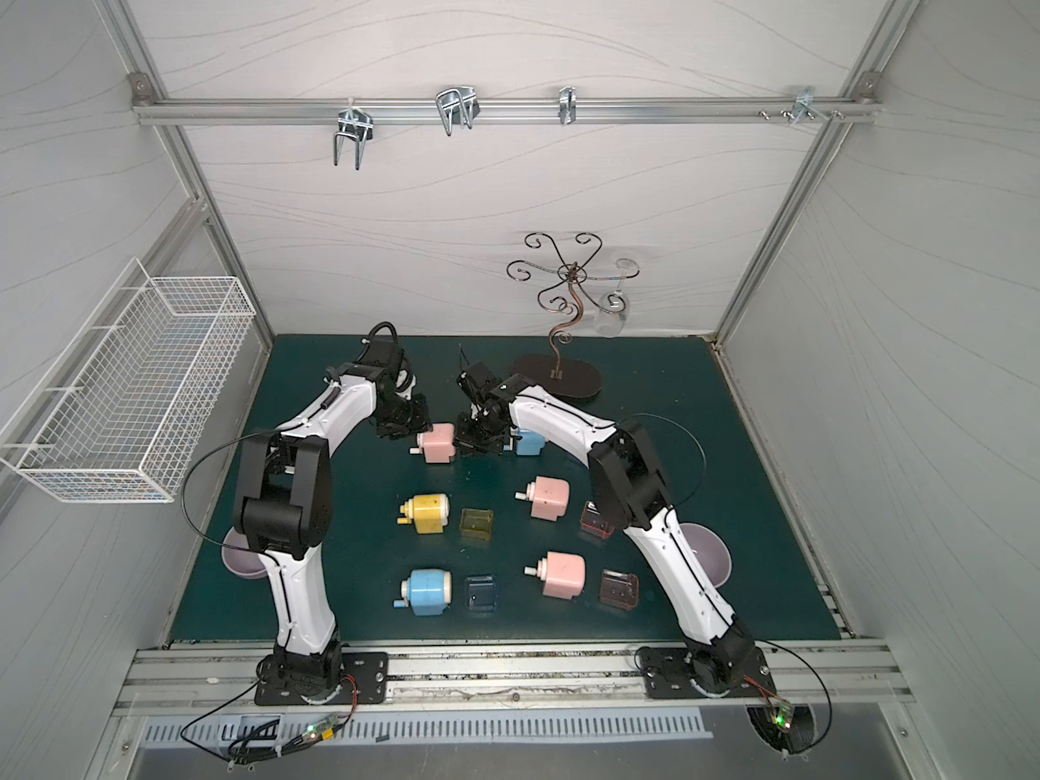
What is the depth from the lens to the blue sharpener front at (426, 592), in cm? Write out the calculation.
Edges: (400, 592), (452, 592)
Physical span ~ 8.4 cm
Span in pixels = 452 - 400 = 52 px
Focal length ~ 480 px
Depth = focal length * physical span / span in pixels = 480 * 8.4 / 52 = 77.5 cm
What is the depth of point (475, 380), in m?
0.85
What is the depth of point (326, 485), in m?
0.54
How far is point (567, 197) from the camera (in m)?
0.97
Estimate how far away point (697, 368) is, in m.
1.19
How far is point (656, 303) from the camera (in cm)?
118.8
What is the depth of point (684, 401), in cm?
112.1
